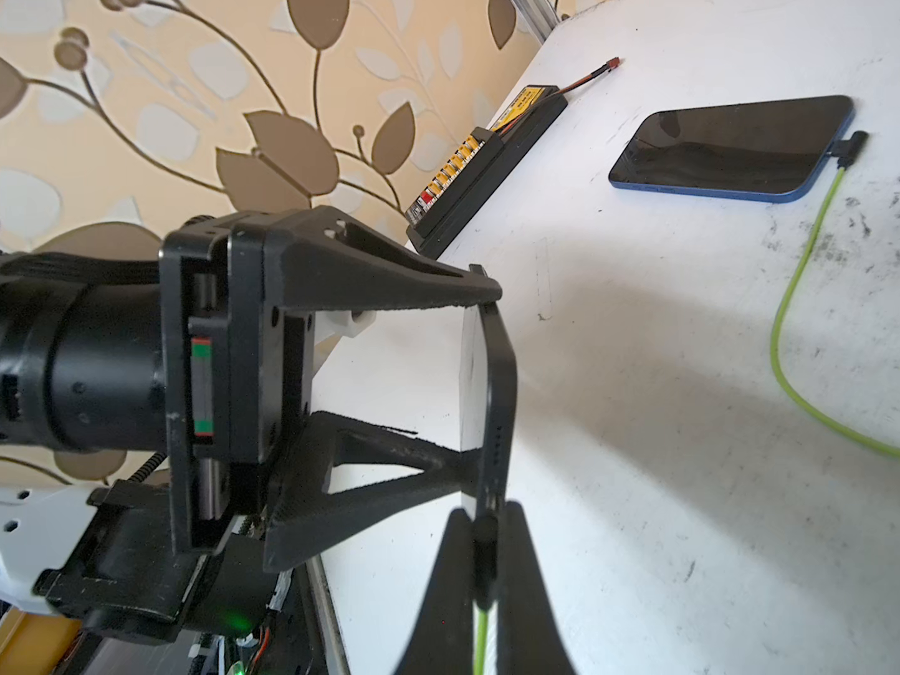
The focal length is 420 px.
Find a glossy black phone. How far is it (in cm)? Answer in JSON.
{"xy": [742, 151], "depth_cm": 27.7}
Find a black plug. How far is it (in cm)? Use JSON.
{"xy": [846, 149], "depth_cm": 23.1}
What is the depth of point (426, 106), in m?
0.684
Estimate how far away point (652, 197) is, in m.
0.321
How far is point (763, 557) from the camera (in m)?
0.165
